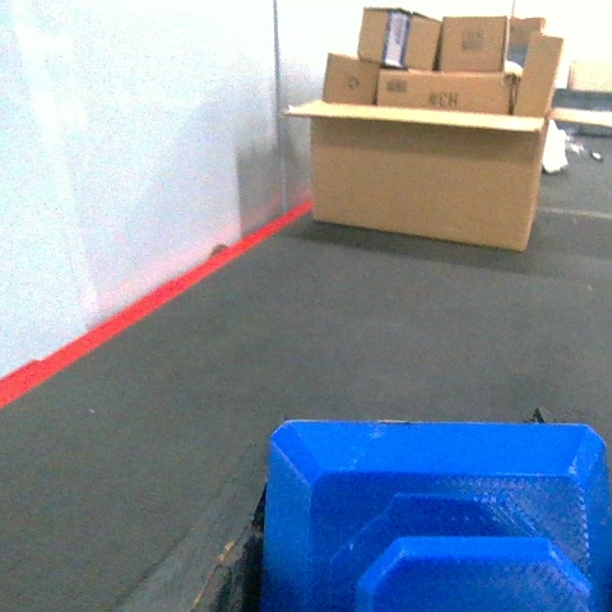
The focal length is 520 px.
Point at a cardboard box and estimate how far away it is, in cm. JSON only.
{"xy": [397, 38], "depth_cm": 98.1}
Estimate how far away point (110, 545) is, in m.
0.401
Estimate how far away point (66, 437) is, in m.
0.509
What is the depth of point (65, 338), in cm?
67.7
